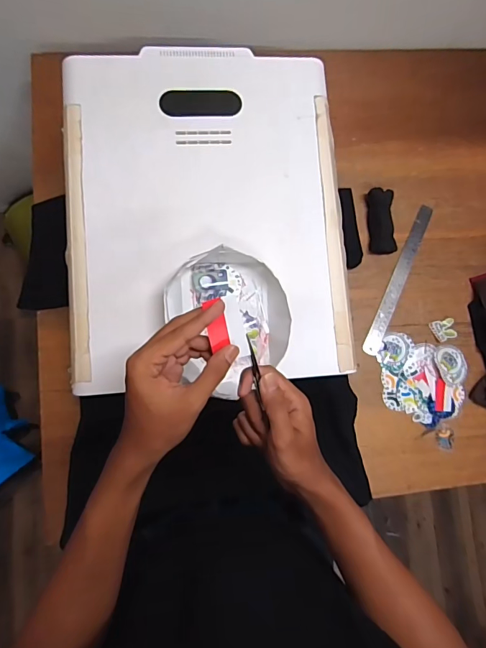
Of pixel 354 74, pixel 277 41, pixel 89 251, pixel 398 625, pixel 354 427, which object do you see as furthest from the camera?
pixel 277 41

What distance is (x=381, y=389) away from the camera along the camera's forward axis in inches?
30.16

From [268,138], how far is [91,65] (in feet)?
0.926

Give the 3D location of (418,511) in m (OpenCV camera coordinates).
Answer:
(0.650, 0.695, 1.514)

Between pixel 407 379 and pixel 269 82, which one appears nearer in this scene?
pixel 269 82

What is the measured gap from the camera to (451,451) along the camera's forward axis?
762mm

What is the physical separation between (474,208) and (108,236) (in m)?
0.715

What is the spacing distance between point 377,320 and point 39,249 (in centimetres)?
62.8

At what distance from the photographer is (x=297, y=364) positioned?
1.959 ft

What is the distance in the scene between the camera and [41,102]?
0.763 m

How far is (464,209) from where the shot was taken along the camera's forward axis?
82.9 centimetres

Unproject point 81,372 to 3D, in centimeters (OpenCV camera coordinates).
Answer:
(-21.9, 6.6, 55.6)

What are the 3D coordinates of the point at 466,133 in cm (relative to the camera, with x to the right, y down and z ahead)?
(46.3, -39.3, 84.7)

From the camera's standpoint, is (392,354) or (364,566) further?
(392,354)

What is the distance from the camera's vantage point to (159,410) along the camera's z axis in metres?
0.360

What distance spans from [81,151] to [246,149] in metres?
0.242

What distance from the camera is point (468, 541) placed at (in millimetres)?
1523

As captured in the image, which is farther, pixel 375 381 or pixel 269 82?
pixel 375 381

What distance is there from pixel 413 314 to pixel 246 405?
0.506 meters

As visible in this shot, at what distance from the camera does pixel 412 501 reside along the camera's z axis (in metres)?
1.511

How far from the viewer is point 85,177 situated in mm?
588

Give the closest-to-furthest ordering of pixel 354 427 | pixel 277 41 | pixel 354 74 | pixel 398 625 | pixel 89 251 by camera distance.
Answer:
pixel 398 625 < pixel 89 251 < pixel 354 427 < pixel 354 74 < pixel 277 41

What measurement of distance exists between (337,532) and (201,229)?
1.419 ft
